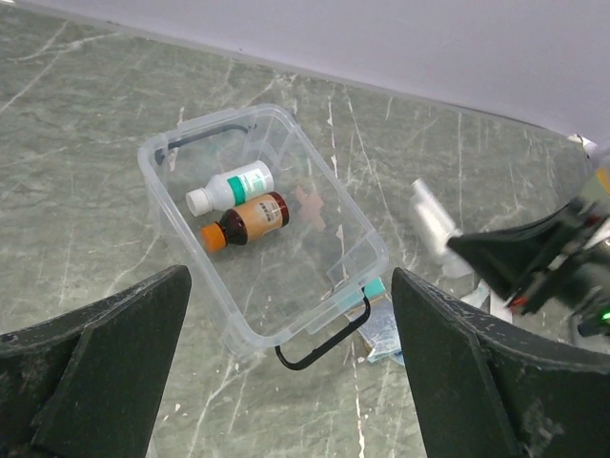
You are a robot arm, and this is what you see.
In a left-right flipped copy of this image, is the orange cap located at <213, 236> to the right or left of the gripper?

right

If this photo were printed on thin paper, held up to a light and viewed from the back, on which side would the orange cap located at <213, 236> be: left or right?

right

